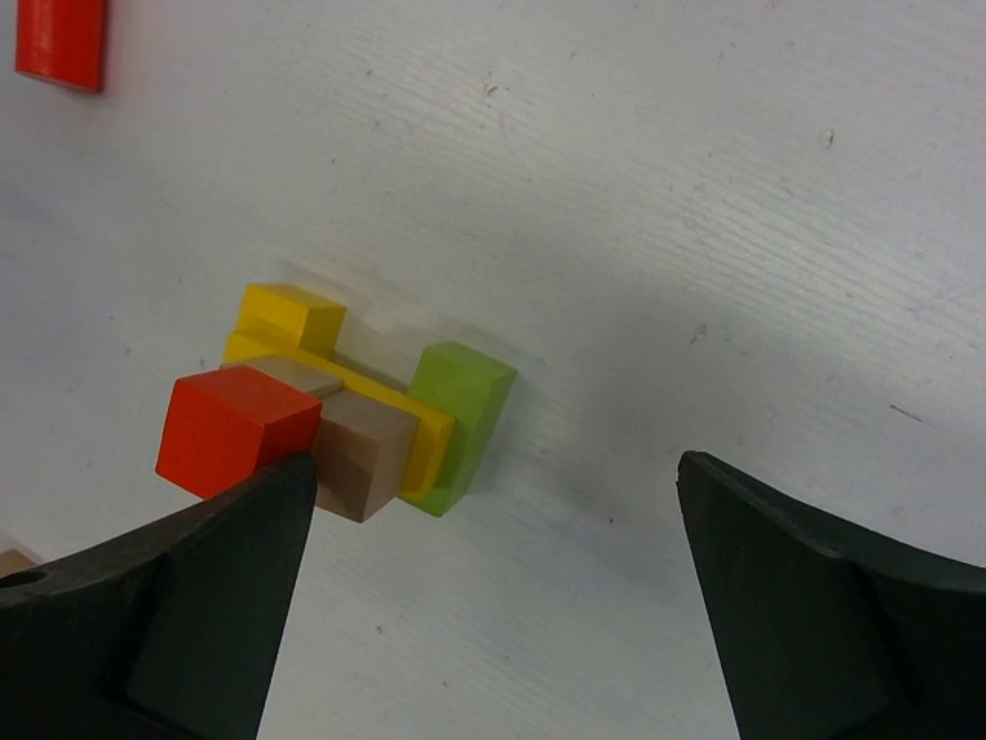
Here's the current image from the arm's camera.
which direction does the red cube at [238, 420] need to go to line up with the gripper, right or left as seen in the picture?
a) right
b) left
a
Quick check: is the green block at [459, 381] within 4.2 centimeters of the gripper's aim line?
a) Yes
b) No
a
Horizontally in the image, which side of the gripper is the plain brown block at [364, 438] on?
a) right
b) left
b
